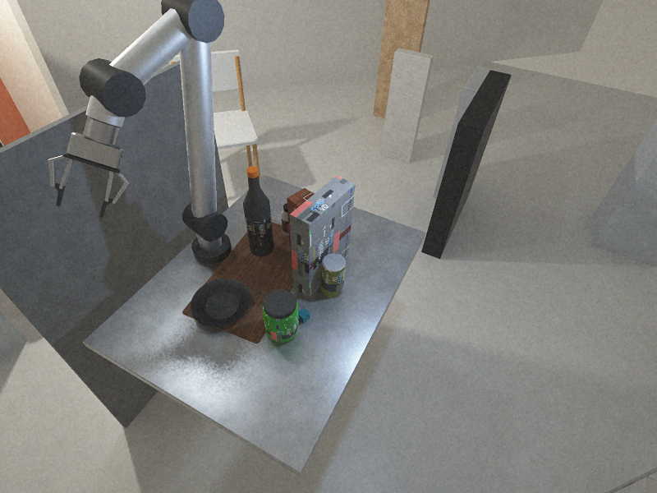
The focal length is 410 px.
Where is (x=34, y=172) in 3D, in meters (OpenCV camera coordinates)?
(-0.735, -0.185, 1.011)

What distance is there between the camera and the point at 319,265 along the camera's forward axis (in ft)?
3.672

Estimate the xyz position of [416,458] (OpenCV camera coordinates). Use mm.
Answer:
(370, 886, 1696)

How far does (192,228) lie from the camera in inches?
45.73

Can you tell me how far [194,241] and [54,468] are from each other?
1.194 meters

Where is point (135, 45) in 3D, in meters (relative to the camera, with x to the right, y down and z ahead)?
(-0.386, -0.402, 0.811)

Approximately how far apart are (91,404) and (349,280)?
4.605 feet

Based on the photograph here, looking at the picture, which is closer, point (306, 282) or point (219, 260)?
point (306, 282)

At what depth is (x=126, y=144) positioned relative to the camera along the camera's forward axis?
4.027 ft

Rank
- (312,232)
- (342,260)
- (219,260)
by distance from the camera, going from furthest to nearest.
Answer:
(219,260)
(342,260)
(312,232)

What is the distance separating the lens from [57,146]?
3.417ft

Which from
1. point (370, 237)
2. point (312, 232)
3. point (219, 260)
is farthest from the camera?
point (370, 237)

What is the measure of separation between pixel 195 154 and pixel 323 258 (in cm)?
42.6

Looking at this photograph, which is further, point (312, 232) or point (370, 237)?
point (370, 237)

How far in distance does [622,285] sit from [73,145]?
2.780m

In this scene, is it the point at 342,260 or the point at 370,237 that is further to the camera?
the point at 370,237

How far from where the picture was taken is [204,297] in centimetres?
114.2

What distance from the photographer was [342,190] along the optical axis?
41.47 inches

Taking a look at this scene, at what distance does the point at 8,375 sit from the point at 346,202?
188.2 cm

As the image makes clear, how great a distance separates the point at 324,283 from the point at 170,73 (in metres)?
0.825

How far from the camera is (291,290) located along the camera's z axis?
1.184 m

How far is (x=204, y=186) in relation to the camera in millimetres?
1079

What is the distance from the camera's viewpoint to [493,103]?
2024 mm
